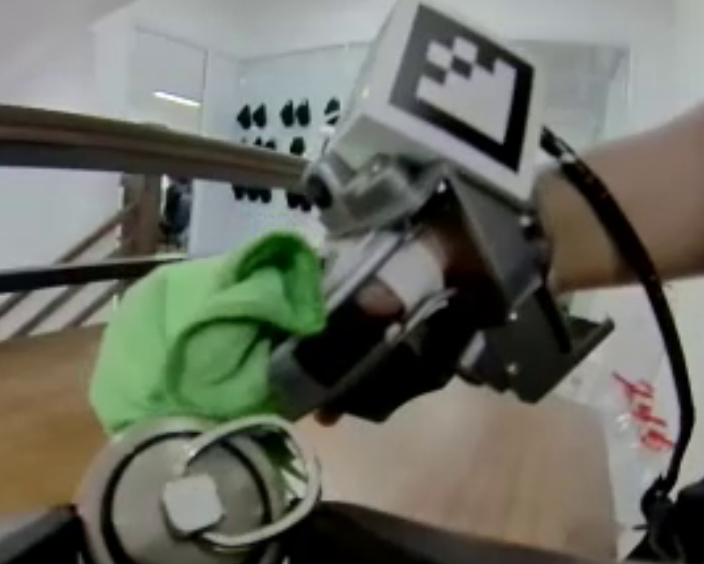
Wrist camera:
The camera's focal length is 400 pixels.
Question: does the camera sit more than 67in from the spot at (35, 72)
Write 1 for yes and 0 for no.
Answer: 1

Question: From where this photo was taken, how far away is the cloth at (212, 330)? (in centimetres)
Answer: 12.4cm

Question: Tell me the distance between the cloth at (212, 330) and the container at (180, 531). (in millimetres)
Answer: 69mm

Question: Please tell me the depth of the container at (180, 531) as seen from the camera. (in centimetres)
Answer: 6.8cm

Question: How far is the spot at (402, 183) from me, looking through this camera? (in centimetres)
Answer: 15.1cm

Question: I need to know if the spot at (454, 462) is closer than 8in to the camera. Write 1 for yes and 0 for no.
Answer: 0

